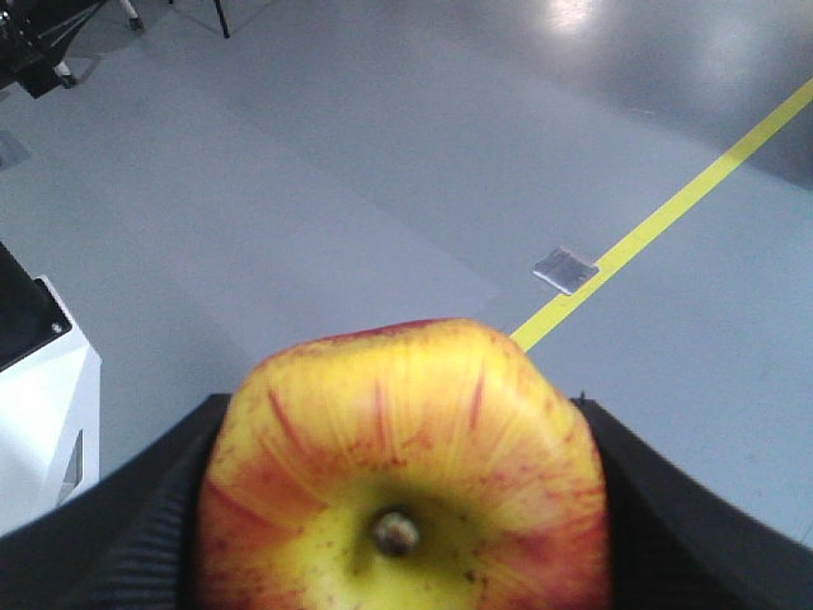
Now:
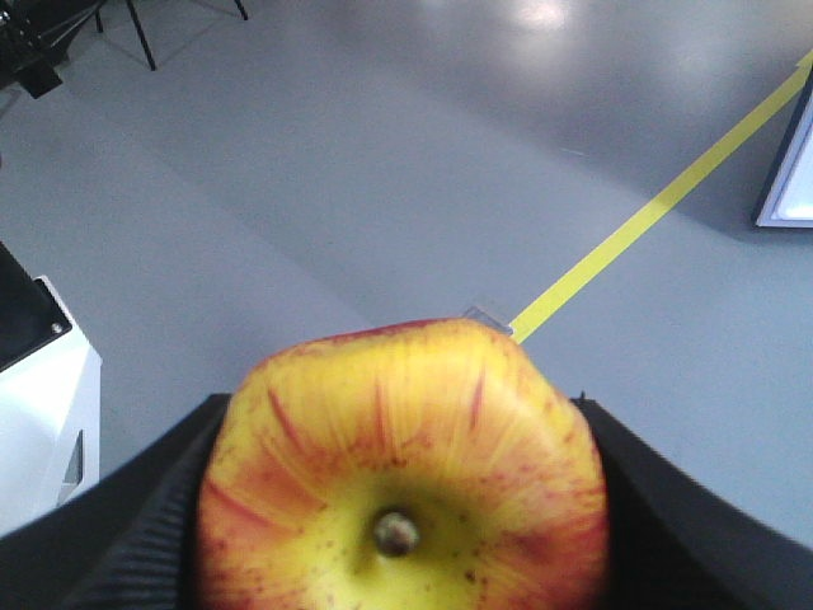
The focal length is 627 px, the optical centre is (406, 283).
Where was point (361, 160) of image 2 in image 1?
[437, 119]
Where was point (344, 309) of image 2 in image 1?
[435, 250]
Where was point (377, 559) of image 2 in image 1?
moved
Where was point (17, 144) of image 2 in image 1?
[104, 103]
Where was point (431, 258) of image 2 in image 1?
[513, 206]
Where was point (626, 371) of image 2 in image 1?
[710, 304]
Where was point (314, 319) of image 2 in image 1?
[407, 259]
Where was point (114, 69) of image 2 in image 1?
[189, 36]
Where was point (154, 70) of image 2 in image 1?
[227, 38]
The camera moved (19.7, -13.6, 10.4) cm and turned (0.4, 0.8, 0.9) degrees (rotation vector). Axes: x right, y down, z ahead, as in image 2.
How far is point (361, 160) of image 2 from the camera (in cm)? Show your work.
Match in image 1: (437, 119)
Lens distortion: small
With the camera's turn undone = (437, 119) rotated by (-0.4, -0.8, -0.9) degrees = (426, 123)
Disparity in x = 426 - 361 = 65 px
Pixels from centre = 426 - 406 = 20 px
Depth = (focal length * move right - pixels from centre * move ahead) / disparity = (627 * 19.7 - 20 * 10.4) / 65 = (12351.9 - 208) / 65 = 12143.9 / 65 = 186.8 cm
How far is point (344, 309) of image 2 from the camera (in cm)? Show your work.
Match in image 1: (435, 250)
Lens distortion: small
With the camera's turn undone = (435, 250) rotated by (-0.4, -0.8, -0.9) degrees = (426, 254)
Disparity in x = 426 - 344 = 82 px
Pixels from centre = 426 - 406 = 20 px
Depth = (focal length * move right - pixels from centre * move ahead) / disparity = (627 * 19.7 - 20 * 10.4) / 82 = (12351.9 - 208) / 82 = 12143.9 / 82 = 148.1 cm
